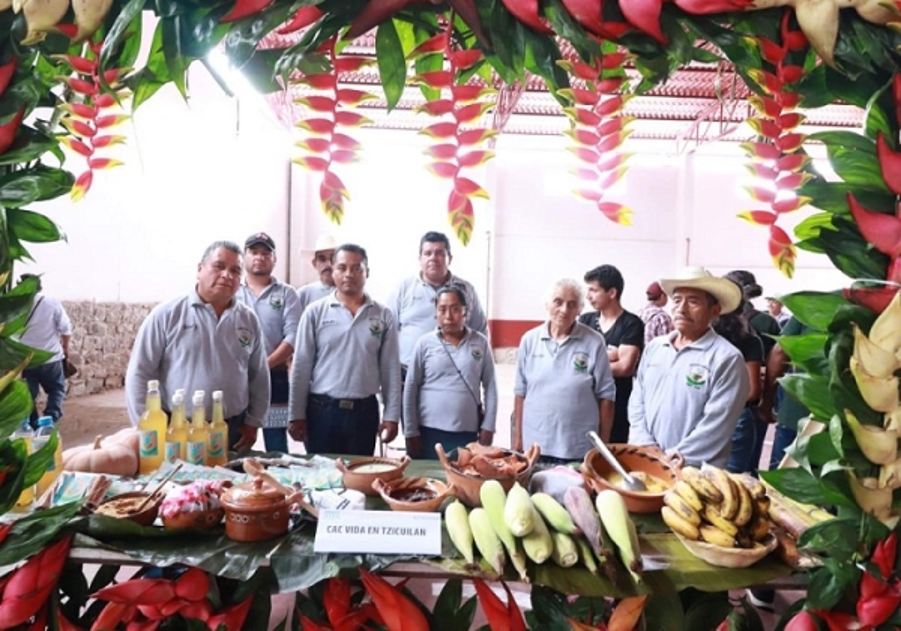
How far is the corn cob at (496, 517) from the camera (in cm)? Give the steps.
Endpoints: (490, 479), (521, 578)
Physical span ≈ 24.9 cm
Span in pixels = sqrt((521 - 490)^2 + (578 - 479)^2) = 104 px
Focal length ≈ 580 px
Distance = focal length * physical span / span in pixels = 580 * 24.9 / 104 = 138.9 cm
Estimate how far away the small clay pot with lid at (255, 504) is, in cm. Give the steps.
Endpoints: (219, 499), (301, 499)
Physical span ≈ 19.6 cm
Span in pixels = 301 - 219 = 82 px
Distance = focal length * physical span / span in pixels = 580 * 19.6 / 82 = 138.6 cm
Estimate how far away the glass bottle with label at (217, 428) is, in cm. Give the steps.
Endpoints: (220, 390), (217, 466)
Physical span ≈ 26.5 cm
Span in pixels = sqrt((220 - 217)^2 + (466 - 390)^2) = 76 px
Distance = focal length * physical span / span in pixels = 580 * 26.5 / 76 = 202.2 cm
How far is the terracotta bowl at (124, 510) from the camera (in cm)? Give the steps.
Endpoints: (99, 504), (156, 517)
Physical span ≈ 14.7 cm
Span in pixels = sqrt((156 - 99)^2 + (517 - 504)^2) = 58 px
Distance = focal length * physical span / span in pixels = 580 * 14.7 / 58 = 147.0 cm
